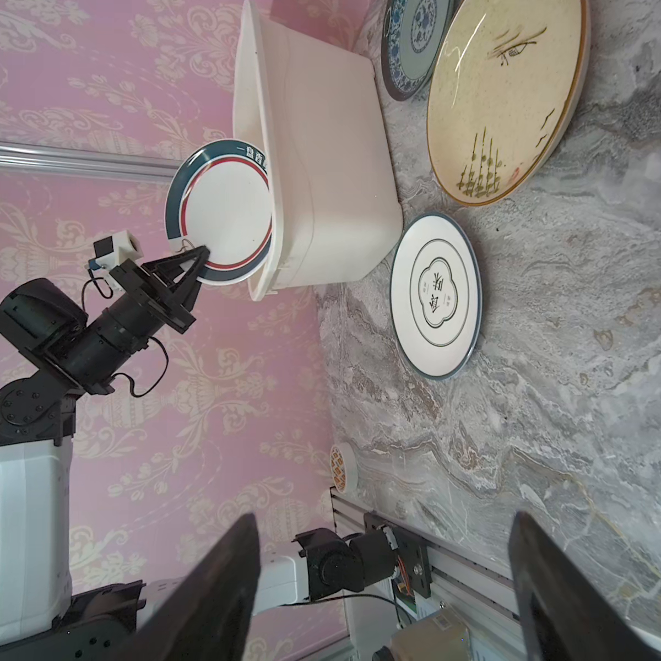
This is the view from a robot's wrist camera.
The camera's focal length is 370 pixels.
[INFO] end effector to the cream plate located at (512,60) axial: 12.6 inches
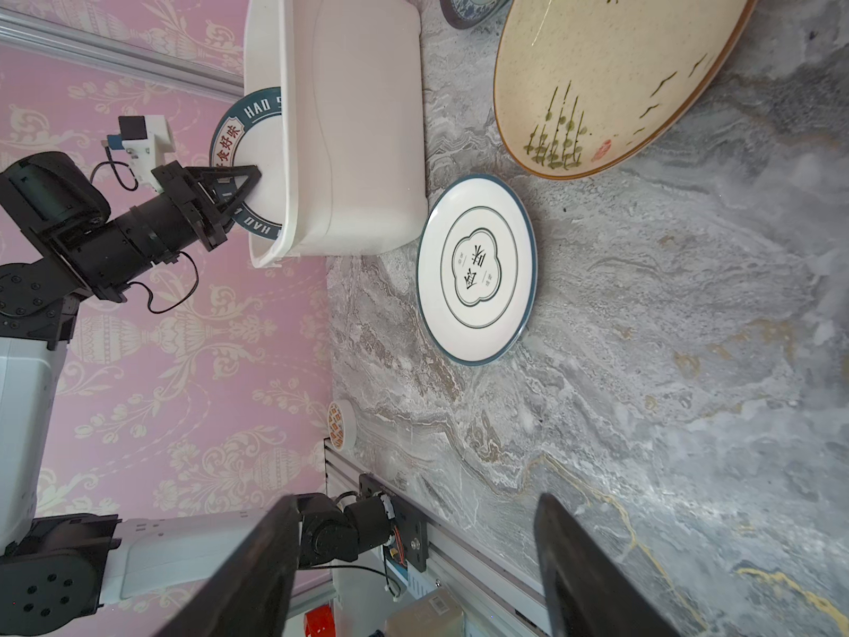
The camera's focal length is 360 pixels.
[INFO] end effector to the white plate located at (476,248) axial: 11.8 inches
